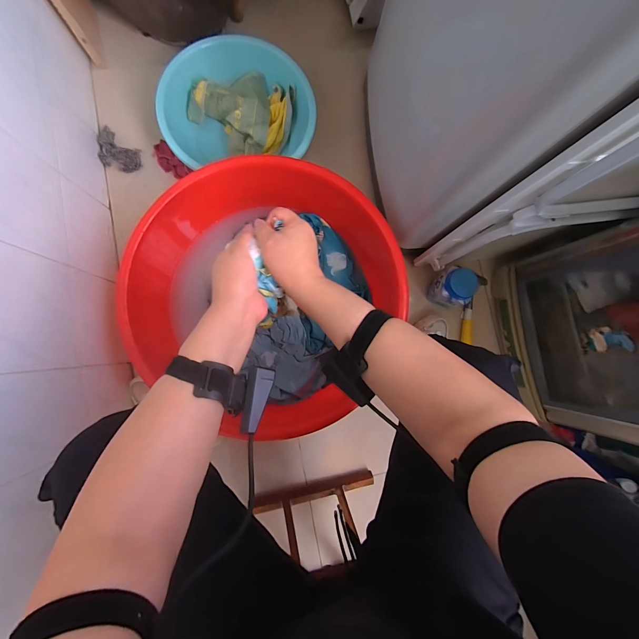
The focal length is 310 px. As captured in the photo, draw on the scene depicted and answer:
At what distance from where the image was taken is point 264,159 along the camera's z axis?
658mm

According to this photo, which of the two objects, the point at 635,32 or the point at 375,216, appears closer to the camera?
the point at 635,32

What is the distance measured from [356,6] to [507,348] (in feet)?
3.20

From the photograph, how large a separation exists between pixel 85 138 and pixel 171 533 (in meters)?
0.89

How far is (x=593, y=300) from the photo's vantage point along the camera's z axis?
65.0 centimetres

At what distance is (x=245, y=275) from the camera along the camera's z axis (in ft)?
1.12

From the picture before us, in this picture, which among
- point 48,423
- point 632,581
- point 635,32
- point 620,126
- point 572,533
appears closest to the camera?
point 632,581

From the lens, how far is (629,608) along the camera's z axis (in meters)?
0.20

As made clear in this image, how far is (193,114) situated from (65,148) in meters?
0.30

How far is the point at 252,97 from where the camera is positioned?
779mm

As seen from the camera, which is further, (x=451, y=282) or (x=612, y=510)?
(x=451, y=282)

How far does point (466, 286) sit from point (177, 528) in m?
0.73

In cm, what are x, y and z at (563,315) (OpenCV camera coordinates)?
(55.0, -0.9, 69.6)

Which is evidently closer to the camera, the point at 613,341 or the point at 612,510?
the point at 612,510

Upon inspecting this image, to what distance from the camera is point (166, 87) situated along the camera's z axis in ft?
2.31

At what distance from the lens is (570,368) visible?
2.249 ft

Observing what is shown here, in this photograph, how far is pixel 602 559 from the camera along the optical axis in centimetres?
20.9

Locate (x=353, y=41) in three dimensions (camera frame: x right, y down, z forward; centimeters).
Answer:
(9.8, -78.8, 87.9)

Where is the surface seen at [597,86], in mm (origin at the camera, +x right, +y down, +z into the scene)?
(272, -228, 303)

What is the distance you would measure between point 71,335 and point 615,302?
1.08m

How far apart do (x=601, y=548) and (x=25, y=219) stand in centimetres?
82.8

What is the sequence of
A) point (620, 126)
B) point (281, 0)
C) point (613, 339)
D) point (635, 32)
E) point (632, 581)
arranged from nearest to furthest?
point (632, 581)
point (635, 32)
point (620, 126)
point (613, 339)
point (281, 0)

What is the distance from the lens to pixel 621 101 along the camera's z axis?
1.016 feet
